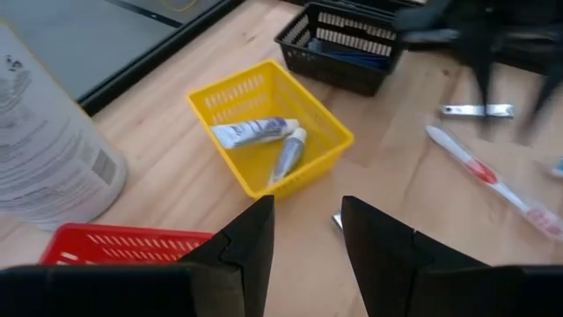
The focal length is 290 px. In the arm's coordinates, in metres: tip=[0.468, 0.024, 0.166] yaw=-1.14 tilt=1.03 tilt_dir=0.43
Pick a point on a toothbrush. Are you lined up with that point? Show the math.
Toothbrush: at (542, 218)
Spot straight below the gripper: (295, 307)
Gap right in the image: about 0.225 m
Gap up in the image: about 0.067 m
Image right, in the arm's axes = (cos(yaw), sin(yaw)) = (cos(-1.14), sin(-1.14)) = (0.418, -0.909)
Image up, in the arm's axes = (-sin(yaw), cos(yaw)) = (0.909, 0.418)
Move = gap right * image right + gap up * image up = 0.225 * (0.418, -0.909) + 0.067 * (0.909, 0.418) = (0.155, -0.177) m
Target = tip + move = (0.468, 0.024) + (0.155, -0.177) = (0.623, -0.153) m
Distance to move = sqrt(0.155^2 + (-0.177)^2) = 0.235 m
Lined up (within 0.02 m)? 0.235 >= 0.02, so no
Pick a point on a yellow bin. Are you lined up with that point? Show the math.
Yellow bin: at (260, 92)
Spot straight below the gripper: (295, 307)
Gap right in the image: about -0.039 m
Gap up in the image: about 0.233 m
Image right, in the arm's axes = (cos(yaw), sin(yaw)) = (cos(-1.14), sin(-1.14)) = (0.418, -0.909)
Image up, in the arm's axes = (-sin(yaw), cos(yaw)) = (0.909, 0.418)
Move = gap right * image right + gap up * image up = -0.039 * (0.418, -0.909) + 0.233 * (0.909, 0.418) = (0.195, 0.133) m
Target = tip + move = (0.468, 0.024) + (0.195, 0.133) = (0.663, 0.157) m
Distance to move = sqrt(0.195^2 + 0.133^2) = 0.236 m
Lined up (within 0.02 m)? 0.236 >= 0.02, so no
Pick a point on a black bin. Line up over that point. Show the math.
Black bin: at (339, 40)
Spot straight below the gripper: (295, 307)
Gap right in the image: about 0.072 m
Gap up in the image: about 0.358 m
Image right, in the arm's axes = (cos(yaw), sin(yaw)) = (cos(-1.14), sin(-1.14)) = (0.418, -0.909)
Image up, in the arm's axes = (-sin(yaw), cos(yaw)) = (0.909, 0.418)
Move = gap right * image right + gap up * image up = 0.072 * (0.418, -0.909) + 0.358 * (0.909, 0.418) = (0.356, 0.084) m
Target = tip + move = (0.468, 0.024) + (0.356, 0.084) = (0.824, 0.108) m
Distance to move = sqrt(0.356^2 + 0.084^2) = 0.366 m
Lined up before the move (within 0.02 m)? 0.366 >= 0.02, so no
